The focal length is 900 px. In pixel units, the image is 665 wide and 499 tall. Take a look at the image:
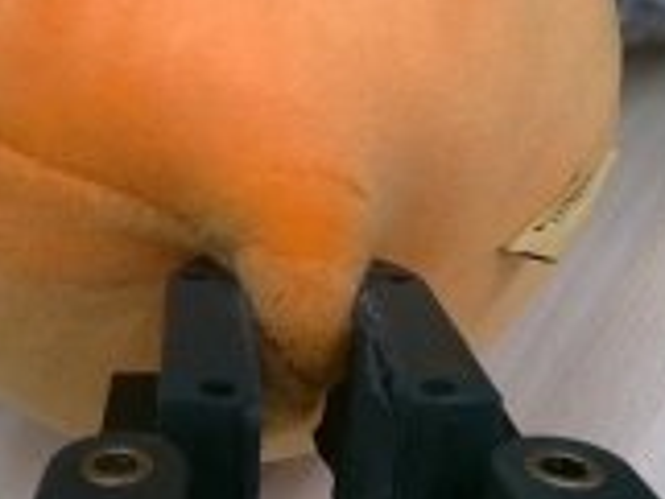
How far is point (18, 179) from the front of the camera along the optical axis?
96 mm

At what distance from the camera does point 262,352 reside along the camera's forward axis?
93 millimetres

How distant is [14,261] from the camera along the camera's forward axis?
10.0 cm

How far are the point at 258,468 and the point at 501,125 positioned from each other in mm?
54

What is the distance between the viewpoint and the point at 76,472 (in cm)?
6.8

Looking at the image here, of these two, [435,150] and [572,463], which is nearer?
[572,463]

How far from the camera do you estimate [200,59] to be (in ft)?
0.30

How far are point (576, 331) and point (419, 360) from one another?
0.13 m

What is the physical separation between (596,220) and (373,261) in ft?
0.42

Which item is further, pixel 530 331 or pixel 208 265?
pixel 530 331

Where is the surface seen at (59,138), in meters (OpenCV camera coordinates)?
(-0.029, -0.012, 0.093)

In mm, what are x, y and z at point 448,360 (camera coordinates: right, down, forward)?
(10, 10, 82)

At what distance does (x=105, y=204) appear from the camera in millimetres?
96

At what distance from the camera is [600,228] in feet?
0.71

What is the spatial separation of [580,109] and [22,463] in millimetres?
117

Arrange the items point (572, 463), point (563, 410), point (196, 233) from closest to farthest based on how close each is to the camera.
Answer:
1. point (572, 463)
2. point (196, 233)
3. point (563, 410)

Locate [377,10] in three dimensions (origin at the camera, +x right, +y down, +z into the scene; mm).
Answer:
(4, -25, 97)

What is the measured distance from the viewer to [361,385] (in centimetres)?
8.7

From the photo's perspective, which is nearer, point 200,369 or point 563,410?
point 200,369

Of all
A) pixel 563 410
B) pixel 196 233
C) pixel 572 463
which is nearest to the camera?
pixel 572 463

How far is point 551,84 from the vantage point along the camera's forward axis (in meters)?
0.12

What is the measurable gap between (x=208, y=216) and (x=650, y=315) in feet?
0.46
